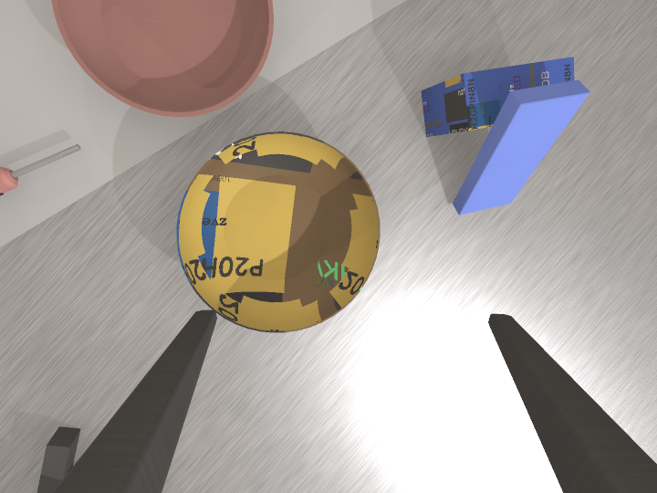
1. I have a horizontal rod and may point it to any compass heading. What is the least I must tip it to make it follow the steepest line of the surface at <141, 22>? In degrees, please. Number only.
0
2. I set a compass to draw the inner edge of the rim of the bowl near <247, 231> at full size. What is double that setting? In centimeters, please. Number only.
11.8
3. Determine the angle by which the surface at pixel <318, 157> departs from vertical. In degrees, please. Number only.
37
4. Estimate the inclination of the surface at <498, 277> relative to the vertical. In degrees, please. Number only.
90
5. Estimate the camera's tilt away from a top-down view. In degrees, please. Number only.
17
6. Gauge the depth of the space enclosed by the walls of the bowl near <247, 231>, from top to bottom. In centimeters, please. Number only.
3.3
